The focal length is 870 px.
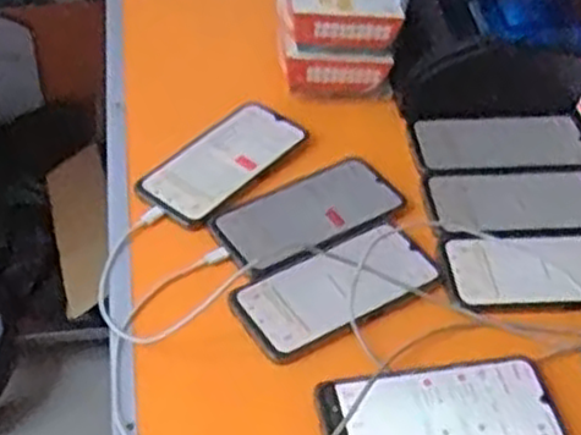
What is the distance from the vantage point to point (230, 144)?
0.825m

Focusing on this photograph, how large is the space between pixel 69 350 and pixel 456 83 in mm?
1010

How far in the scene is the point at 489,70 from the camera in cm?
84.9

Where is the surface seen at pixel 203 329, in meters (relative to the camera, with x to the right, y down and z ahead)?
(-0.069, 0.089, 0.688)

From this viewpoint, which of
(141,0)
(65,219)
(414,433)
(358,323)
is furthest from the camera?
(65,219)

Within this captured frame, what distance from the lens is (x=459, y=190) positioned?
2.633ft

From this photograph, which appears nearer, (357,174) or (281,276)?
(281,276)

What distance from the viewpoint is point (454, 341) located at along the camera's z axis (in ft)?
2.238

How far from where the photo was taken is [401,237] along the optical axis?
0.749 m

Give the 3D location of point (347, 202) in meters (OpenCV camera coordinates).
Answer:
(0.051, -0.013, 0.784)

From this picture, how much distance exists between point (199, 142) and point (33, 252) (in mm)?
944

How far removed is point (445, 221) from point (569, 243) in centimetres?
10.4

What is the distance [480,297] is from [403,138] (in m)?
0.196

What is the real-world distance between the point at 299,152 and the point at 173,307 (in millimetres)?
214

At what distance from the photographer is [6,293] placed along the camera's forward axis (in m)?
1.624

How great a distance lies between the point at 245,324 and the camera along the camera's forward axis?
68.9 centimetres

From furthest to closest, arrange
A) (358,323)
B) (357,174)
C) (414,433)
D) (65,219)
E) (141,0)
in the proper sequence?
(65,219) → (141,0) → (357,174) → (358,323) → (414,433)

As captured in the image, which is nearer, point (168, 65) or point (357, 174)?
point (357, 174)

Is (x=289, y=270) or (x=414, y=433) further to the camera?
(x=289, y=270)

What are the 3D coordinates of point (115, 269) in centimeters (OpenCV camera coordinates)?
(-14.7, 4.4, 72.3)

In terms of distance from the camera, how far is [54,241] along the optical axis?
65.20 inches

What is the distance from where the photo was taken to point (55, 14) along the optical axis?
6.333 ft

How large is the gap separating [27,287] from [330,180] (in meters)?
1.004
